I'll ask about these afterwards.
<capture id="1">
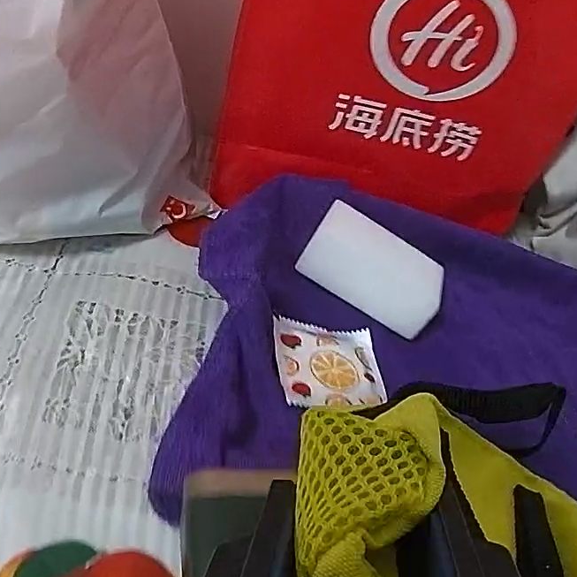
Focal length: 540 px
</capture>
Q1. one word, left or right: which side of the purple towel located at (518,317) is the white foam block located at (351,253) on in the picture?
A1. Left.

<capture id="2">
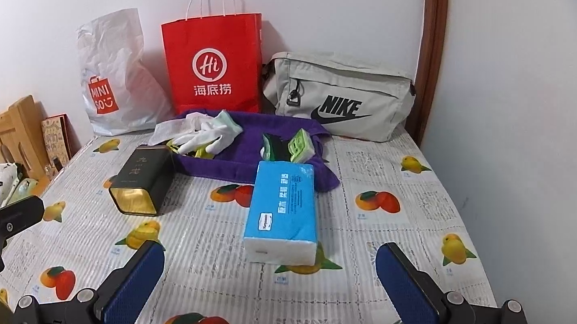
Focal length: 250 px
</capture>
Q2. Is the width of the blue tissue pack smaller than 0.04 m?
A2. No.

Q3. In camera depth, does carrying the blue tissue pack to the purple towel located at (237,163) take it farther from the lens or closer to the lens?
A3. Farther.

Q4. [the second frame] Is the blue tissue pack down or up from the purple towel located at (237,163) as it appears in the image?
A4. Down.

